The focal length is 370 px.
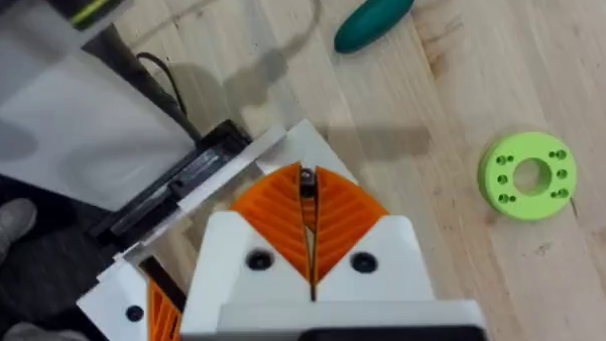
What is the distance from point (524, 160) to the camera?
15.01 inches

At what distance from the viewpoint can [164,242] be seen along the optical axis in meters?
0.403

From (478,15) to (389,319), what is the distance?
369mm

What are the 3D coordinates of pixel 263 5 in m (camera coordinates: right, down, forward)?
(-0.040, -0.169, 0.374)

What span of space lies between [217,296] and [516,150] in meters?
0.354

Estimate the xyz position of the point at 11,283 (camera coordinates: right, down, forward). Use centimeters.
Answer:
(-102.5, 39.9, 129.8)

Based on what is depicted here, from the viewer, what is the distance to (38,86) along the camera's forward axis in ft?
0.412

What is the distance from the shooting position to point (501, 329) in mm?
403

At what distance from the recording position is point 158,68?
15.02 inches

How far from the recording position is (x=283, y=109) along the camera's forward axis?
1.257 feet

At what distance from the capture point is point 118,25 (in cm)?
37.8

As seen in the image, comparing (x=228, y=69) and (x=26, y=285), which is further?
(x=26, y=285)

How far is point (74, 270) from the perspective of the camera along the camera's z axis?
4.237 feet

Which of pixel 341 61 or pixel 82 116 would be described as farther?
pixel 341 61

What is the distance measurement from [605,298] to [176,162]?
46.2 centimetres

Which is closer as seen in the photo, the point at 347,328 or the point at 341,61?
the point at 347,328

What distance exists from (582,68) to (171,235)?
1.518 feet

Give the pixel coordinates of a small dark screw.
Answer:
(305, 188)
